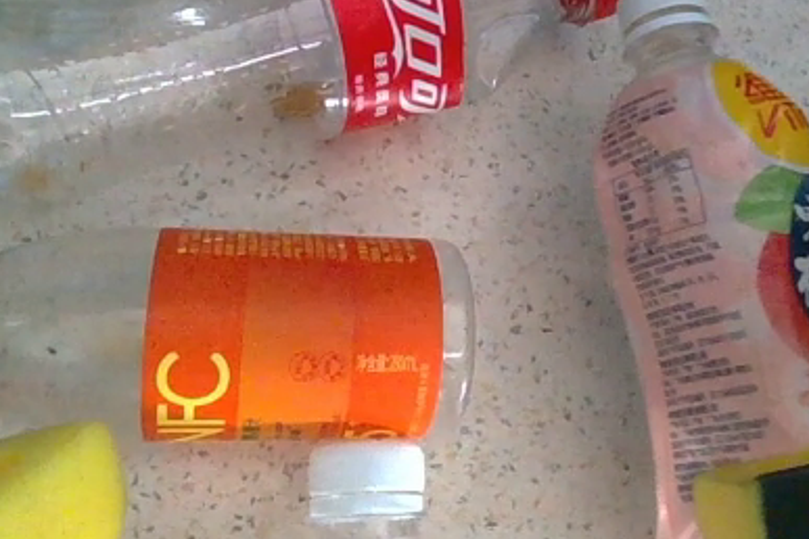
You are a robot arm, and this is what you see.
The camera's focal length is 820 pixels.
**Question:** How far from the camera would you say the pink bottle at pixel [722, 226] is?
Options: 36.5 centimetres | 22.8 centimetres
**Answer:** 22.8 centimetres

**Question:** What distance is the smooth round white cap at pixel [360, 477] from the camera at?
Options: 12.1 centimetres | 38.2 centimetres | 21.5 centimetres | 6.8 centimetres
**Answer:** 21.5 centimetres

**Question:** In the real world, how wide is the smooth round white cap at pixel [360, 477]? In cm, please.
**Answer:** 1.9 centimetres.

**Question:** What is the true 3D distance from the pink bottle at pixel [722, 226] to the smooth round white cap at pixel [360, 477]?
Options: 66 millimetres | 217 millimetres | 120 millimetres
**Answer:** 120 millimetres

